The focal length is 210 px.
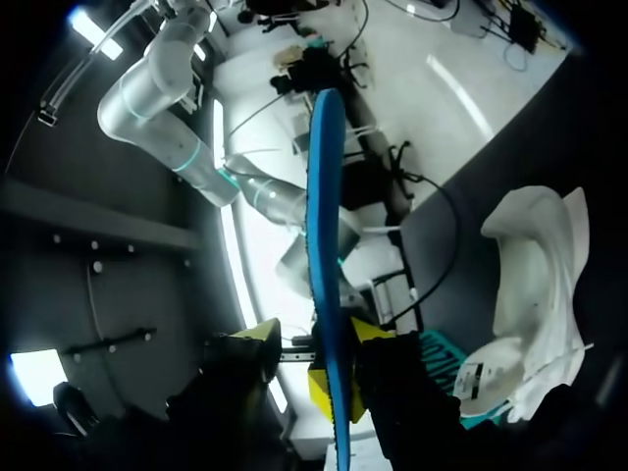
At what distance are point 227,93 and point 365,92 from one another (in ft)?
11.26

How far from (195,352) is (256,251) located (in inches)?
74.55

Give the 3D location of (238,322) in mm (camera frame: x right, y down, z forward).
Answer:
(-1183, 1243, 2864)

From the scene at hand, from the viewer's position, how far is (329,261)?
8.6cm

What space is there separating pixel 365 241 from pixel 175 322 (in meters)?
2.96

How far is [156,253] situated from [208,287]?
41.10 inches

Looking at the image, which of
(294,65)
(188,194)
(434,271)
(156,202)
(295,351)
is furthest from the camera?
(188,194)

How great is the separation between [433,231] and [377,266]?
2.53 m

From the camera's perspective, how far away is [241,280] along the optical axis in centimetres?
285.6

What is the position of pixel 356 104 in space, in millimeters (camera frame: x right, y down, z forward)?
(638, -2150, 2694)

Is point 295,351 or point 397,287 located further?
point 397,287

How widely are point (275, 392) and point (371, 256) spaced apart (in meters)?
2.54

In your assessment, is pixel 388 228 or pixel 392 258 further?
pixel 392 258

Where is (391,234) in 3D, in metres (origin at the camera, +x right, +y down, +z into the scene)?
(1.012, -0.101, 2.672)

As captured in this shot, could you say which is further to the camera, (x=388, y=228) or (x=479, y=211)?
(x=388, y=228)

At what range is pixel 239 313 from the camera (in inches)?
102.92

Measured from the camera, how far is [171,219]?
269.2 cm

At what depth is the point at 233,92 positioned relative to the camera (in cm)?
363.2

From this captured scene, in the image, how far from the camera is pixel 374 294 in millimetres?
2424

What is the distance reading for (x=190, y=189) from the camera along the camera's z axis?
3.14 metres

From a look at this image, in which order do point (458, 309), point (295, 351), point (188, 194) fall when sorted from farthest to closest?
point (188, 194)
point (458, 309)
point (295, 351)

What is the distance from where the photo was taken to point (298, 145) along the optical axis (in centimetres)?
288.1

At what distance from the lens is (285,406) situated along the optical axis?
2.54m
